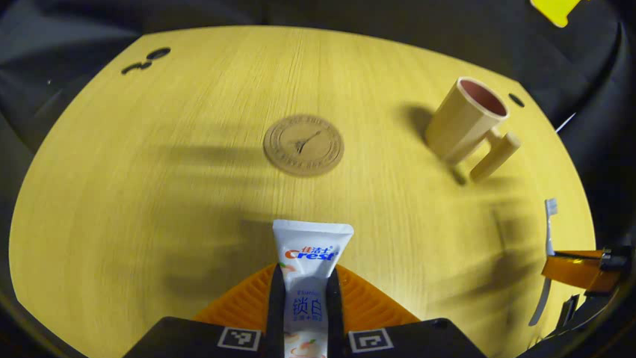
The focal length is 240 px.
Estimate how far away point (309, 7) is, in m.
0.383
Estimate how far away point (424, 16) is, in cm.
37.1
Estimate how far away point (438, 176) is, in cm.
26.2
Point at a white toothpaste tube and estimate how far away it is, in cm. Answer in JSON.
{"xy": [311, 243], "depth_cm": 11.7}
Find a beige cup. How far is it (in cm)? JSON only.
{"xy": [470, 113], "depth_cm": 19.8}
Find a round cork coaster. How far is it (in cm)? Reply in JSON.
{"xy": [304, 140], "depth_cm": 27.1}
